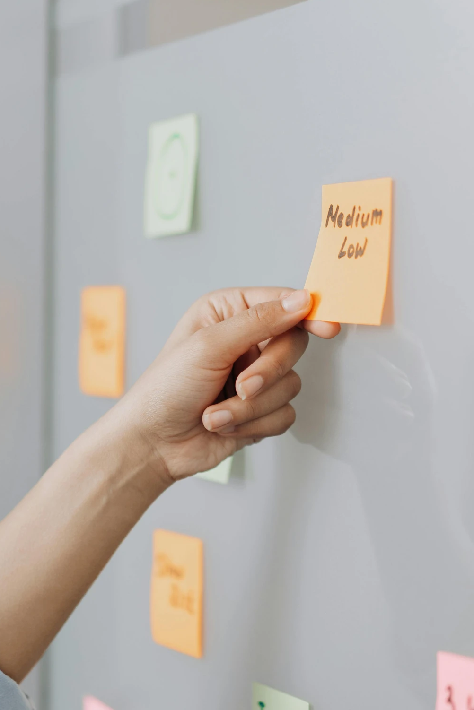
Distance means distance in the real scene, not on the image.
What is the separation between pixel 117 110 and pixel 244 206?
0.23 m

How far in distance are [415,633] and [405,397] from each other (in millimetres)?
145

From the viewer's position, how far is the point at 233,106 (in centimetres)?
68

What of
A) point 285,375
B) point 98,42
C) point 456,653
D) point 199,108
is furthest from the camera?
point 98,42

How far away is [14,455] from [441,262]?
0.60m

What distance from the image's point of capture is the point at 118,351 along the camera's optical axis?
82 cm

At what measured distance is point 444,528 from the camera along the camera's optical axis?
52 cm

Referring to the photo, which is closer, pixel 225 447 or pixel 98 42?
pixel 225 447

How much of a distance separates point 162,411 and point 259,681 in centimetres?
22

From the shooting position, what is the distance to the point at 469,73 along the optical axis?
503mm

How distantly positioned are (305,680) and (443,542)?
0.17 meters

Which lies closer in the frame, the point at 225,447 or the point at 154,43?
the point at 225,447

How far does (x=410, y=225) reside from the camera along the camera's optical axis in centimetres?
54

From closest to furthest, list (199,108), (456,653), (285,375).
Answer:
(456,653) < (285,375) < (199,108)

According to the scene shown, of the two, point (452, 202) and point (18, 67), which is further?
point (18, 67)

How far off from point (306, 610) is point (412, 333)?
22cm

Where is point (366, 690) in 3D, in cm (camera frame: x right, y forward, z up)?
(8, 56, -22)

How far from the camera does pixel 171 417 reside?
0.61 meters

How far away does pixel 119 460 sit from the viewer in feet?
2.05

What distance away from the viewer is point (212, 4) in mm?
699

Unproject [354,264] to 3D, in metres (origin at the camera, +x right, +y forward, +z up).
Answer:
(0.07, 0.56, 0.06)

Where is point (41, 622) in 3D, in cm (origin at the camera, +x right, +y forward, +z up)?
(-14, 61, -19)

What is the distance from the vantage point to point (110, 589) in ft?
2.71
